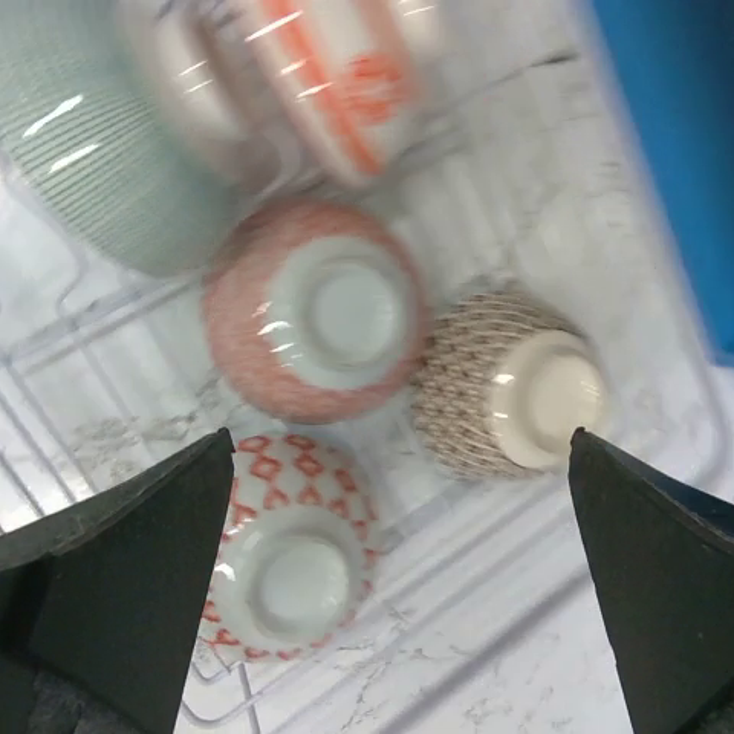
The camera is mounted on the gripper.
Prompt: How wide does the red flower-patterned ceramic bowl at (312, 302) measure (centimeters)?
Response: 10.5cm

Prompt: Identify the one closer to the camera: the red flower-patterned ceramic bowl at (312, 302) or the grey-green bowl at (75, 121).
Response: the grey-green bowl

